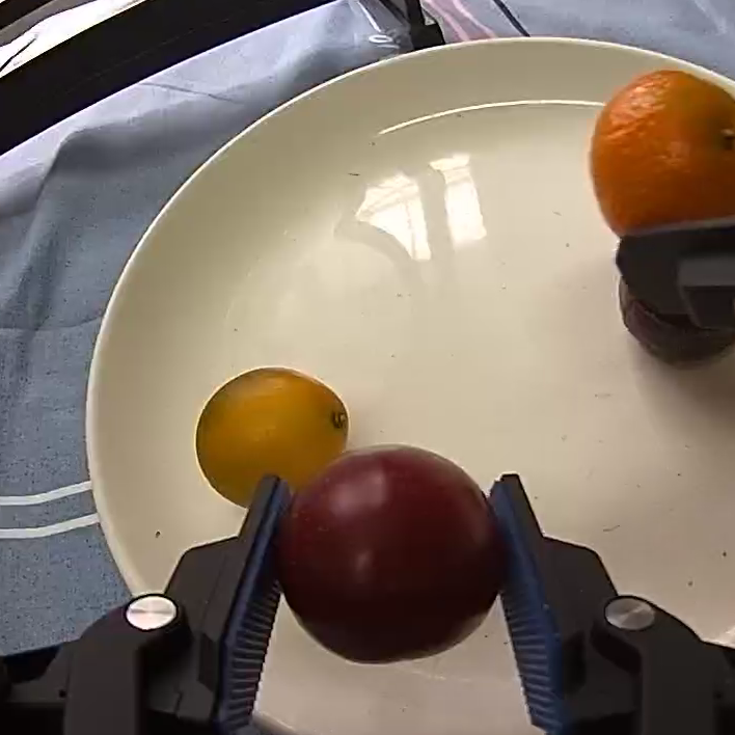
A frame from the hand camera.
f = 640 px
To stretch a string straight from the camera to one object, which needs the longer string, the small yellow fruit at pixel (271, 419) or the smooth dark-red round fruit at pixel (386, 550)?
=> the small yellow fruit
Turn the photo upside down with a half-turn. Is the small yellow fruit at pixel (271, 419) then to the left or right of the smooth dark-red round fruit at pixel (386, 550)?
=> right
If the arm picks up objects in order from the right of the image to the left, which does it grab first, the small yellow fruit at pixel (271, 419) or the smooth dark-red round fruit at pixel (386, 550)?
=> the smooth dark-red round fruit
